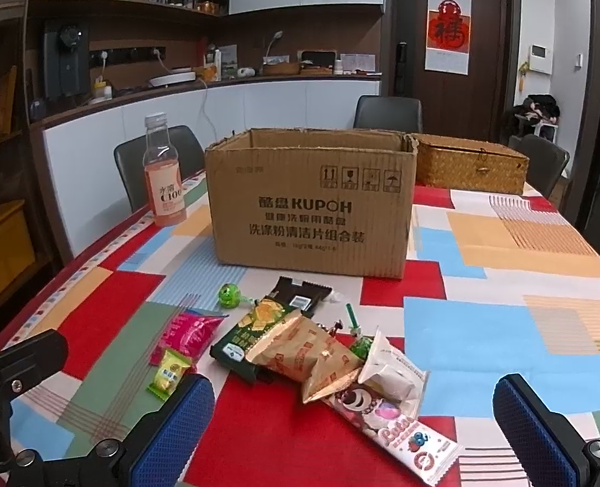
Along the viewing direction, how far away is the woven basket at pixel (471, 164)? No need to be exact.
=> 26 inches
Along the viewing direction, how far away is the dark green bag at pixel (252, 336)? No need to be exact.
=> 11 inches
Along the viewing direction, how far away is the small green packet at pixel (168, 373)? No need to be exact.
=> 10 inches
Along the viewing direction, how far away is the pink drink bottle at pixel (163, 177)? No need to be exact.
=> 21 inches
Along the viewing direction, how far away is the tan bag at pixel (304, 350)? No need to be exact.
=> 10 inches
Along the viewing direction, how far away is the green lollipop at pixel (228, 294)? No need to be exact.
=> 14 inches
